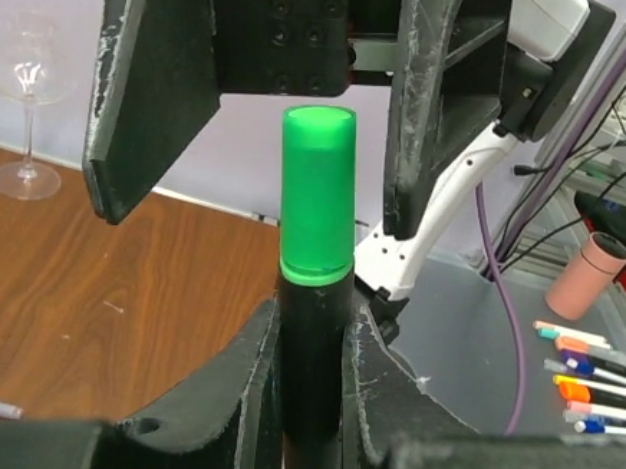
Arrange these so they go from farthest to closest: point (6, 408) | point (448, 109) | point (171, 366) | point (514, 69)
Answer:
point (171, 366) → point (6, 408) → point (514, 69) → point (448, 109)

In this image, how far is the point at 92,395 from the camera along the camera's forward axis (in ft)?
1.795

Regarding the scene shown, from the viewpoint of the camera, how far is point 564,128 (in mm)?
745

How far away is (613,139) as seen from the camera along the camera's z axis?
772 millimetres

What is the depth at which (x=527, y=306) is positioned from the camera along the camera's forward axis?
2.823 ft

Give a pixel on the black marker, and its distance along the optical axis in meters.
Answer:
(312, 400), 0.120 meters

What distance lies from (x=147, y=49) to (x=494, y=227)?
0.814 m

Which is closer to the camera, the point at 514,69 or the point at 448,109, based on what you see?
the point at 448,109

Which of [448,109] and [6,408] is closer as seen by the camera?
[448,109]

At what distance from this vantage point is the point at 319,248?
0.353 feet

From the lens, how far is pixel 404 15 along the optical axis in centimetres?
10.6

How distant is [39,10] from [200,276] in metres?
0.404

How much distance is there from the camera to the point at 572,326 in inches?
33.72

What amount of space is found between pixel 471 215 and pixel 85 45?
60.7 centimetres

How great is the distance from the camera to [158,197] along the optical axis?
2.645 feet

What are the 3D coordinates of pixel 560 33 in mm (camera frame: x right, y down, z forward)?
(195, -158, 424)

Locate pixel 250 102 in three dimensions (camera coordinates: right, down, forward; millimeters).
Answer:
(-87, -186, 790)

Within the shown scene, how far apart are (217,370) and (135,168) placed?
47 millimetres
